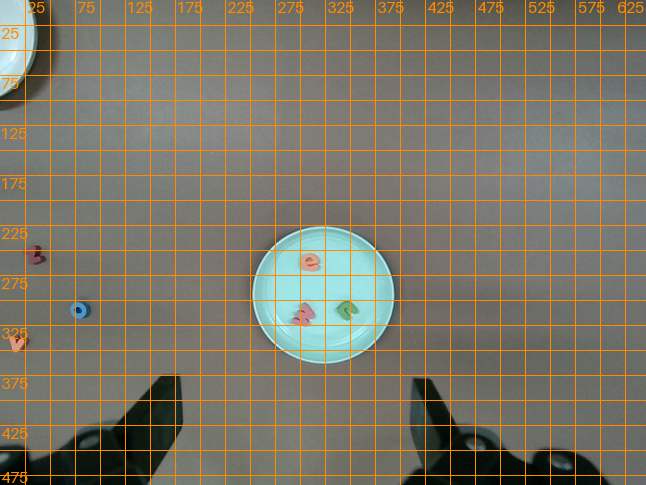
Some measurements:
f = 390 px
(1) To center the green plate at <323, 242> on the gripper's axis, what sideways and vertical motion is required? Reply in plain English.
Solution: I'd say 1.2 centimetres right and 1.6 centimetres up.
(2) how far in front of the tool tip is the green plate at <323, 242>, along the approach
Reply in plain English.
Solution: Around 39.5 centimetres forward.
